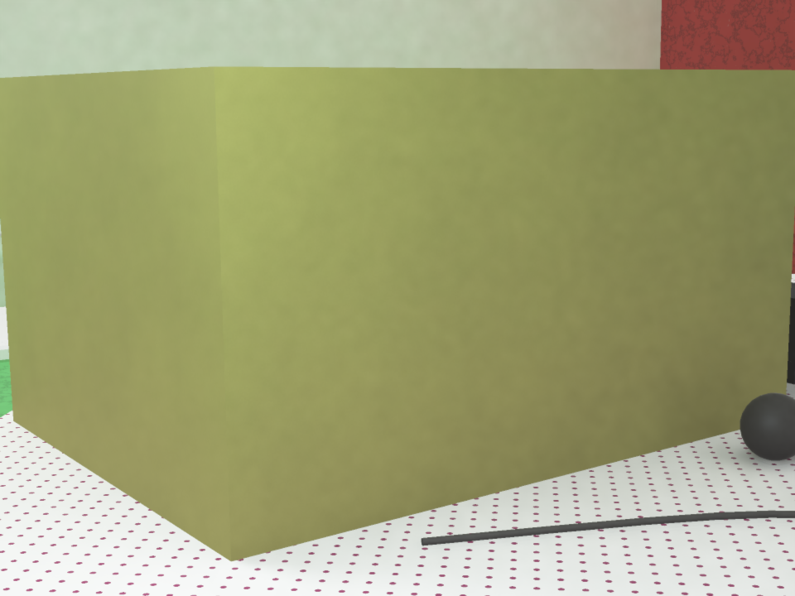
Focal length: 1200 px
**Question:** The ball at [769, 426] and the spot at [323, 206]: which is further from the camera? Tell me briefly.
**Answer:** The ball at [769, 426].

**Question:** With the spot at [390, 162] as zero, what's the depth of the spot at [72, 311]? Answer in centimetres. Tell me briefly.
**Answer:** 10.8 cm farther.

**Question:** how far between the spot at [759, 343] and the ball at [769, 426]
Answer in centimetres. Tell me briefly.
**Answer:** Around 9.4 cm.

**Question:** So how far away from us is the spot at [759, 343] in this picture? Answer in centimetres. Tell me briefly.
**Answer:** The depth is 74.8 cm.

